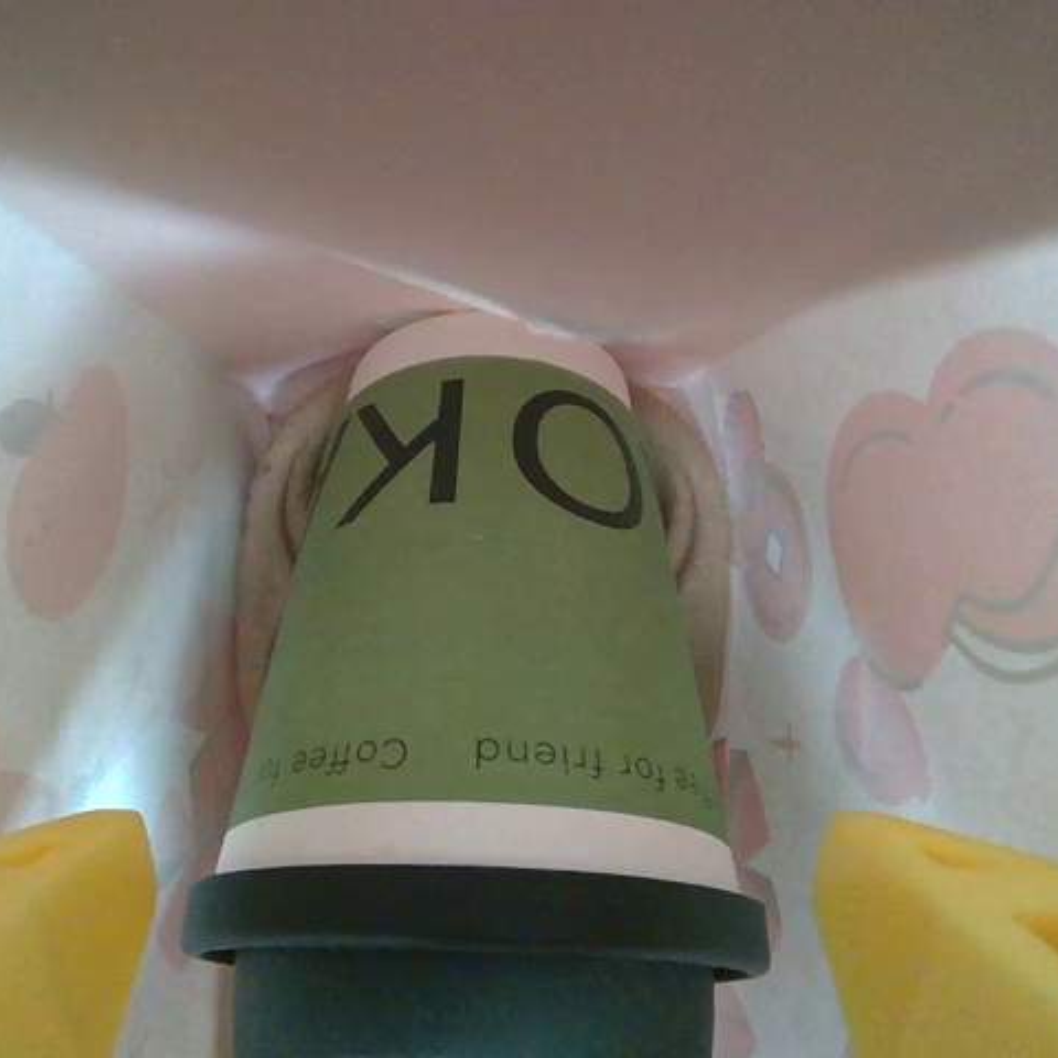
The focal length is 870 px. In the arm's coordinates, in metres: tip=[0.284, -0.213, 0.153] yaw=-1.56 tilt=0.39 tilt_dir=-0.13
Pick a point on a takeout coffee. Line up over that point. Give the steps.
Takeout coffee: at (472, 640)
Where the gripper would land: (483, 851)
Gap right in the image ≈ 0.000 m
Gap up in the image ≈ 0.020 m
Image right, in the arm's axes = (cos(yaw), sin(yaw)) = (cos(-1.56), sin(-1.56)) = (0.011, -1.000)
Image up, in the arm's axes = (-sin(yaw), cos(yaw)) = (1.000, 0.011)
Move = gap right × image right + gap up × image up = 0.000 × (0.011, -1.000) + 0.020 × (1.000, 0.011) = (0.020, 0.000) m
New position = tip + move = (0.284, -0.213) + (0.020, 0.000) = (0.304, -0.213) m
Length of the move = √(0.020² + 0.000²) = 0.02000 m
Lined up to begin with (within 0.02 m)? 0.02000 ≥ 0.02, so no
